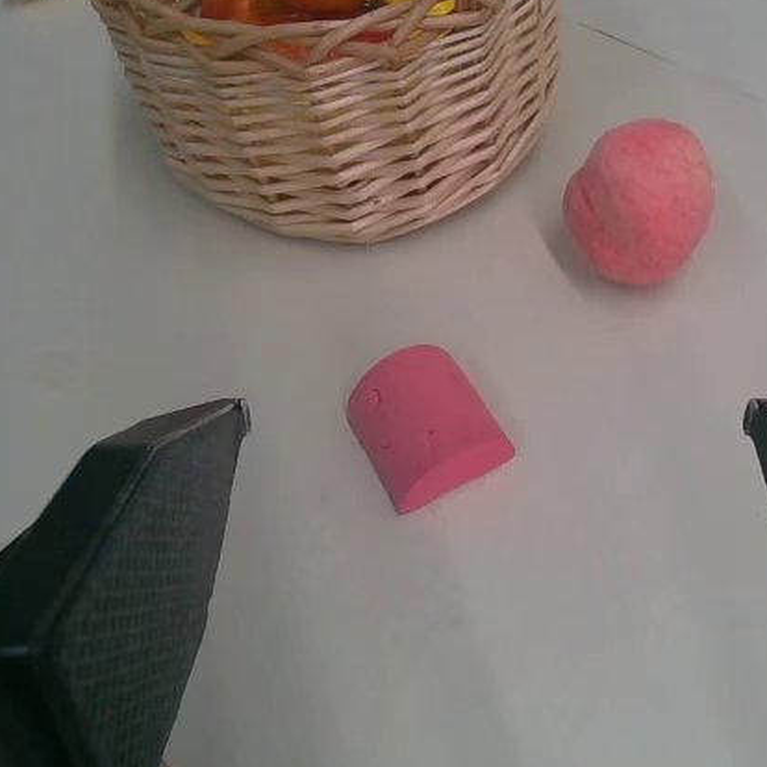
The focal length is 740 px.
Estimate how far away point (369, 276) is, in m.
0.322
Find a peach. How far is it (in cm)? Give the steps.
Position in the image: (640, 204)
Edge pixels: (596, 267), (690, 132)
Apparent size = √((690 − 596)² + (267 − 132)²) = 165 px
True size ≈ 6.4 cm
Depth = focal length × true size ÷ apparent size = 740 × 6.4 ÷ 165 = 28.7 cm
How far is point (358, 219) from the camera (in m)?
0.305
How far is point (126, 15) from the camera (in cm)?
27.1
